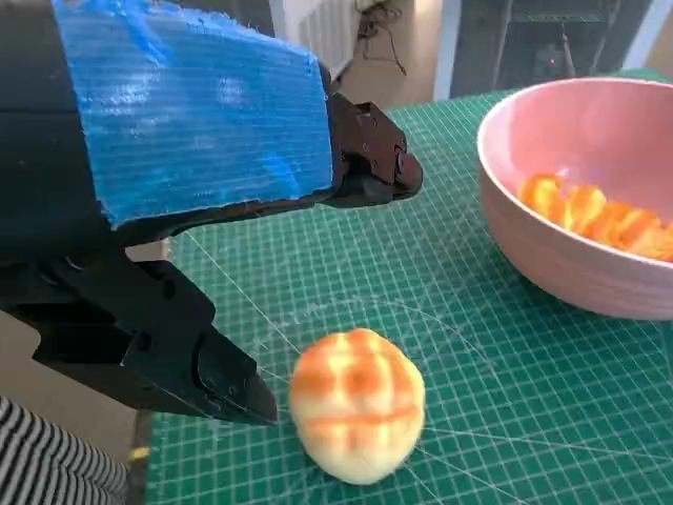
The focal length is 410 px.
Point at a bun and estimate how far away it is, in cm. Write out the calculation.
Location: (358, 404)
Edge pixels: (303, 351), (407, 456)
Size in the image = sqrt((407 - 303)^2 + (456 - 351)^2) = 148 px
Real size: about 7.2 cm
Distance from the camera = focal length * real size / size in the image = 410 * 7.2 / 148 = 19.9 cm
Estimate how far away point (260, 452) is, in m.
0.229
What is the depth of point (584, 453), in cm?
21.6
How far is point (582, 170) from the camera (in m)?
0.328
